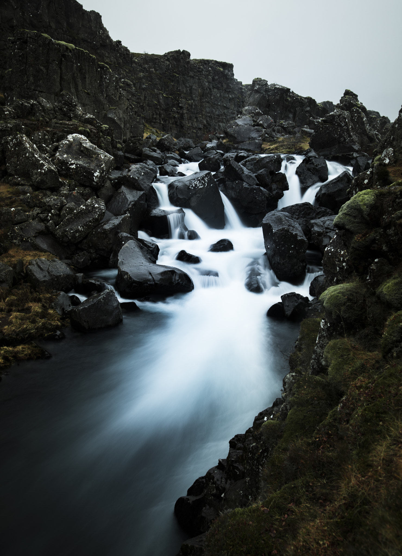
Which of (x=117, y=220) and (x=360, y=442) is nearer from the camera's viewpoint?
(x=360, y=442)

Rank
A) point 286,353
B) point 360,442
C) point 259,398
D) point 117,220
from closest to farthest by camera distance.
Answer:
point 360,442 → point 259,398 → point 286,353 → point 117,220

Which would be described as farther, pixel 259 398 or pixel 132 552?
pixel 259 398

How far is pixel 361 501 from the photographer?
7.10 ft

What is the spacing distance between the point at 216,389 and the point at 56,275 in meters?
7.98

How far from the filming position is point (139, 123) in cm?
3412

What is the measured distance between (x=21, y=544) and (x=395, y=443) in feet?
18.7

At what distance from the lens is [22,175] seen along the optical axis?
1479 cm

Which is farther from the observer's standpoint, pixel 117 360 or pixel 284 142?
pixel 284 142

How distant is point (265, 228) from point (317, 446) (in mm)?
13793

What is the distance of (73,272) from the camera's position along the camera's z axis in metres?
12.7

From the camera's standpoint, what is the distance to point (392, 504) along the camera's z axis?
195 cm

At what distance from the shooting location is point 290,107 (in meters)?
51.2

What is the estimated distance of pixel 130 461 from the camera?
6223 mm

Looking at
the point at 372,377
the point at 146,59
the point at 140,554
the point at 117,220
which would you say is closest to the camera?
the point at 372,377

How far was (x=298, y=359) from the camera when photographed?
6.61 m

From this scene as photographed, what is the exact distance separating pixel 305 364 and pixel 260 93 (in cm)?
5615

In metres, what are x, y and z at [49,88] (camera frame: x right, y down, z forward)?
(-10.88, -13.60, 20.88)

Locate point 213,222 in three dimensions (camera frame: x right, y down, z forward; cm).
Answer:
(91, -402, 2105)

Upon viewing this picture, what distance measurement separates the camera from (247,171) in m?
22.9

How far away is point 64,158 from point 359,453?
17822 mm

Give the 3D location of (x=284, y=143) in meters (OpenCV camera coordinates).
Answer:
(10.43, -16.86, 36.47)

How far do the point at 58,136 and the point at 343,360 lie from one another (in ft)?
62.7
